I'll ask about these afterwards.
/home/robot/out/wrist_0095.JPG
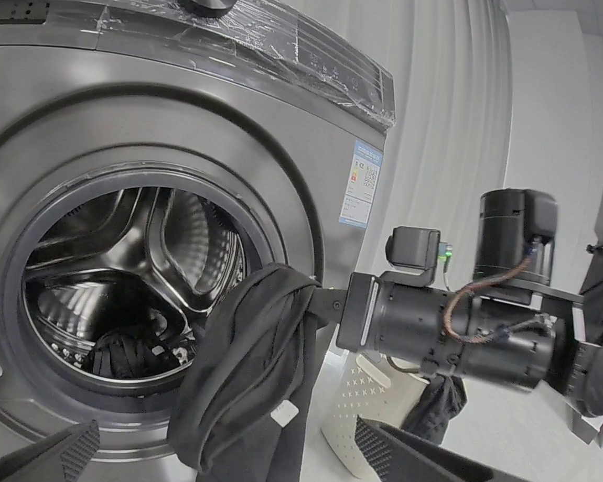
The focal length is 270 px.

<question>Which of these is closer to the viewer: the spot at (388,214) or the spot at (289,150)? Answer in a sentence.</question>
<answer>The spot at (289,150) is in front.</answer>
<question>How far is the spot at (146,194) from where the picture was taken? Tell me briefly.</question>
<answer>0.46m or so.</answer>
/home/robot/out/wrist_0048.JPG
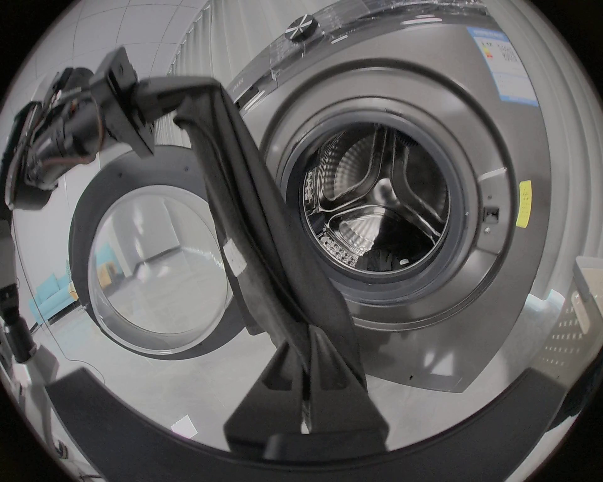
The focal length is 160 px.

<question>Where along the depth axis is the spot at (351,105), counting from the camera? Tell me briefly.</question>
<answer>Maybe 0.18m.</answer>
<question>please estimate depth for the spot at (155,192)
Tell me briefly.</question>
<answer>Close to 0.22m.</answer>
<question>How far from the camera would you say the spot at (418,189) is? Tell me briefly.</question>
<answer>0.39m from the camera.</answer>
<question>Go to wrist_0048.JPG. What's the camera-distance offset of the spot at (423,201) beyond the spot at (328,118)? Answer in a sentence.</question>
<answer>My estimate is 0.19m.</answer>
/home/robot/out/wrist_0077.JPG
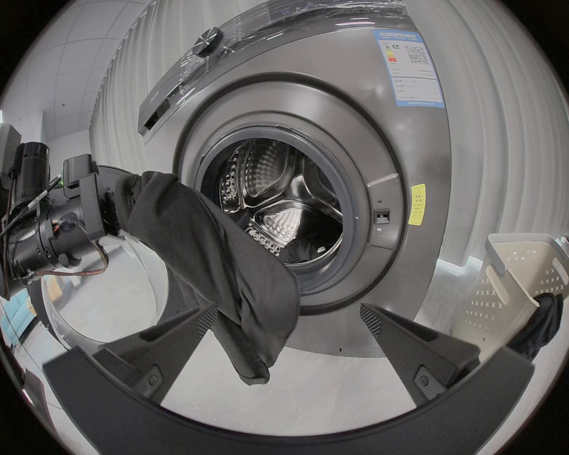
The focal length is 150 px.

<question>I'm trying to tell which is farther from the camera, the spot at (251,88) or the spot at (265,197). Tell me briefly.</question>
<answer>The spot at (265,197).</answer>
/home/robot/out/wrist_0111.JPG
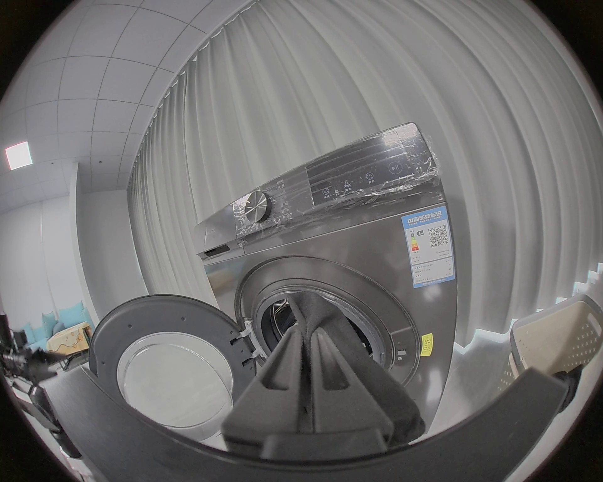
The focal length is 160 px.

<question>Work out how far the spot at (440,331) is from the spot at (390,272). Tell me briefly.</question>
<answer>About 0.15m.</answer>
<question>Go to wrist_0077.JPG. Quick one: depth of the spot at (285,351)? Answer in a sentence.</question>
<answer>The spot at (285,351) sits about 0.44m away.</answer>
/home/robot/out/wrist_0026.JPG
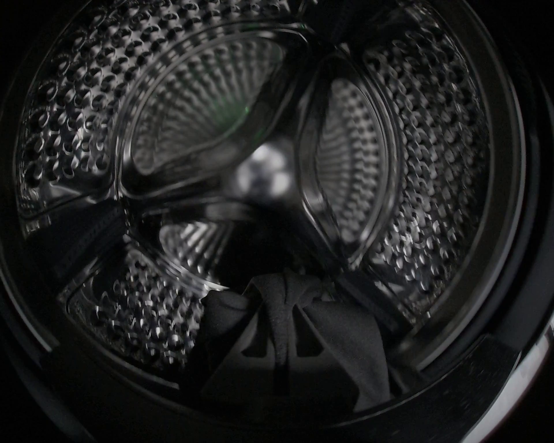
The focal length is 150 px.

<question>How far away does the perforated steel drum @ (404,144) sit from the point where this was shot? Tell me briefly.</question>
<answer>Depth: 0.20m.</answer>
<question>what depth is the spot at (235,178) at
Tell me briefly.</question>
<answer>Maybe 0.19m.</answer>
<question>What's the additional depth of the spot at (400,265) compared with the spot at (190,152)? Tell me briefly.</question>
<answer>Roughly 0.04m farther from the camera.</answer>
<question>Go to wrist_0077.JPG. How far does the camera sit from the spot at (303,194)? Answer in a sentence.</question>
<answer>That's 0.51m.</answer>
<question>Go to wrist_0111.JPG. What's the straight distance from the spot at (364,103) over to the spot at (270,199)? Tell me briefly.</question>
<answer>~0.60m</answer>
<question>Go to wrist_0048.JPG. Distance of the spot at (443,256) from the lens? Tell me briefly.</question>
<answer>Depth: 0.18m.</answer>
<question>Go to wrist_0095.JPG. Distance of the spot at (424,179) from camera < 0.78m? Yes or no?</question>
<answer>No</answer>
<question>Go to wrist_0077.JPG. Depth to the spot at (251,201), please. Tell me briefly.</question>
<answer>Roughly 0.60m from the viewpoint.</answer>
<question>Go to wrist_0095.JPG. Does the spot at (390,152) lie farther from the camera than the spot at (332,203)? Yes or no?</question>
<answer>Yes</answer>
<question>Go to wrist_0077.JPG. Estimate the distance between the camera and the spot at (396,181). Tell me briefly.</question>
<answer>0.16m from the camera.</answer>
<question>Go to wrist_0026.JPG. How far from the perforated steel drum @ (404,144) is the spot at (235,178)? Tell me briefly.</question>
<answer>roughly 0.29m</answer>
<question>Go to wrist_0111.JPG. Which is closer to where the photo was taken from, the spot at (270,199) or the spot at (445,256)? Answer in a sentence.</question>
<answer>The spot at (445,256) is nearer the lens.</answer>
